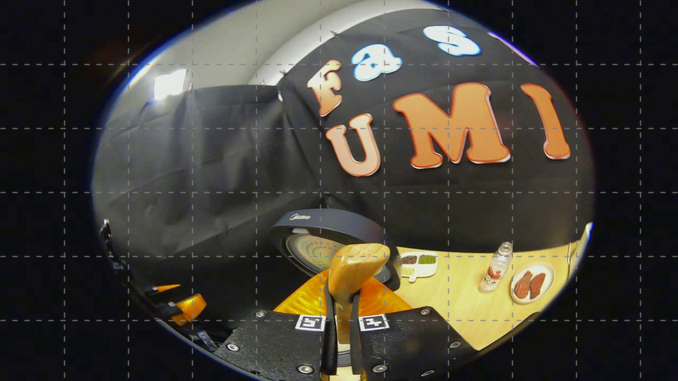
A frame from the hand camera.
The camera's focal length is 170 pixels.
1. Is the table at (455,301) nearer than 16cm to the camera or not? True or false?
False.
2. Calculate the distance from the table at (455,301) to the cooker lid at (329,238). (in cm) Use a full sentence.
The direct distance between the table at (455,301) and the cooker lid at (329,238) works out to 43.6cm.
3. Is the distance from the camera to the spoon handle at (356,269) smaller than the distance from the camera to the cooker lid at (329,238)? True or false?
True.
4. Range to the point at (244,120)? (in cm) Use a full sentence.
The camera depth at the point at (244,120) is 85.8cm.
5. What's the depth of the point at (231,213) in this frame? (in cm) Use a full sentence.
From the viewpoint of this photo, the point at (231,213) is 79.2cm away.
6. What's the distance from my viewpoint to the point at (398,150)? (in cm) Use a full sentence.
The point at (398,150) has a depth from the camera of 61.0cm.
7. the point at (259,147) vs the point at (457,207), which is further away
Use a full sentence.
Out of the point at (259,147) and the point at (457,207), the one further from the camera is the point at (259,147).
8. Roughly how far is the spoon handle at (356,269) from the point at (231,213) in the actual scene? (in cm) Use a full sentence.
From the spoon handle at (356,269) to the point at (231,213) it is 93.4cm.
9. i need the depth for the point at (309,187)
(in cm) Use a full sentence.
The point at (309,187) is at a depth of 105.0cm.
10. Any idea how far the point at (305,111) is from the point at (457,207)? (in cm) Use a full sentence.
The direct distance between the point at (305,111) and the point at (457,207) works out to 97.0cm.
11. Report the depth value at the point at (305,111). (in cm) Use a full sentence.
The point at (305,111) has a depth from the camera of 89.8cm.
